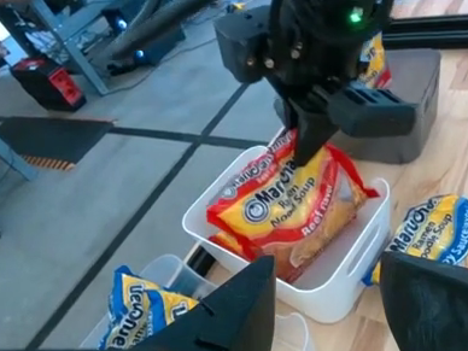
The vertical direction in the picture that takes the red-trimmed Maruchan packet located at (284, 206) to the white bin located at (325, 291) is down.
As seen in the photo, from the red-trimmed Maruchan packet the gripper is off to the right.
